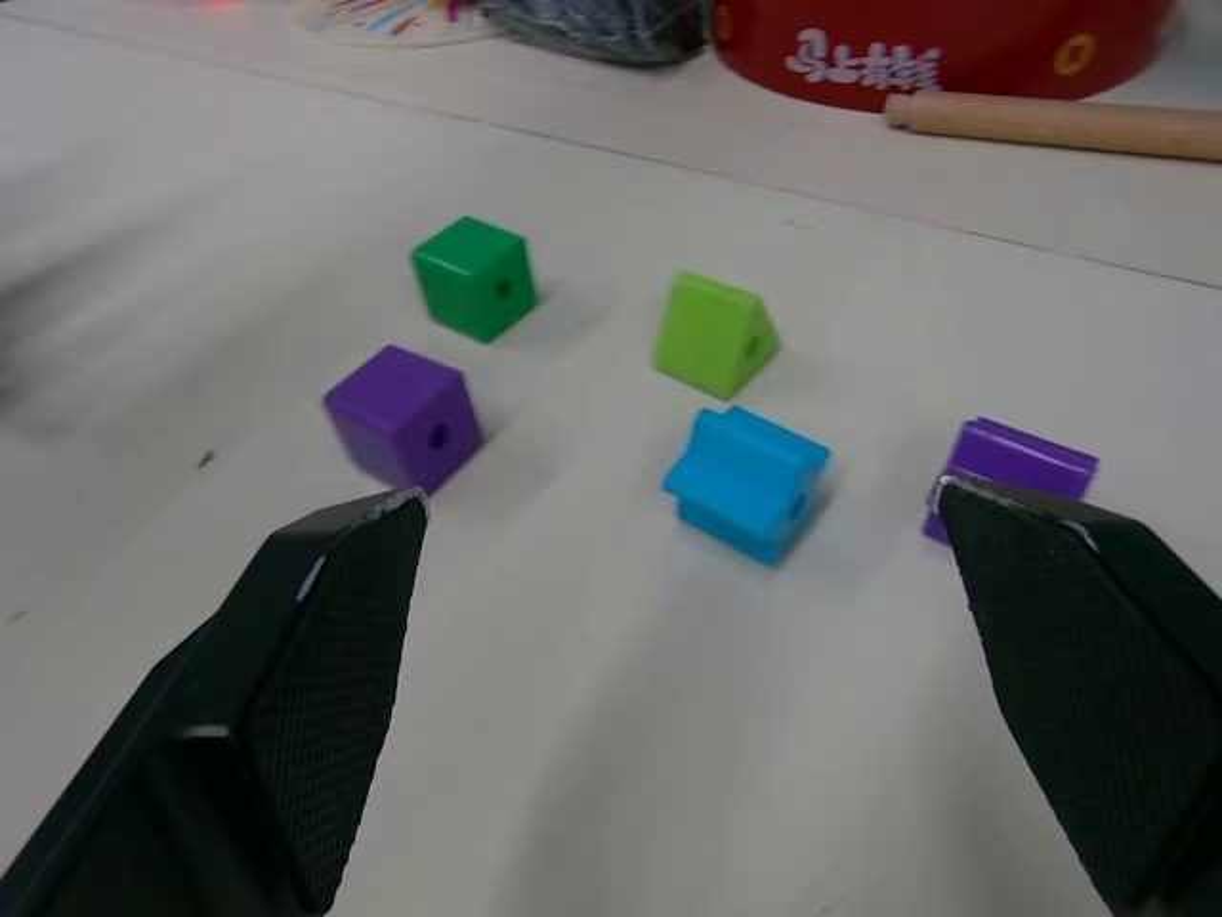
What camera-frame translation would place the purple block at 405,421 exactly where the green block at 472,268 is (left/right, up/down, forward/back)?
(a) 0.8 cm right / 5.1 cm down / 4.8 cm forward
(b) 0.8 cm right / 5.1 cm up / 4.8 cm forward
b
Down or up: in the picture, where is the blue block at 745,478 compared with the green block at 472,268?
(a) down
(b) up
a
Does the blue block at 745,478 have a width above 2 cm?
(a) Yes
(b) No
a
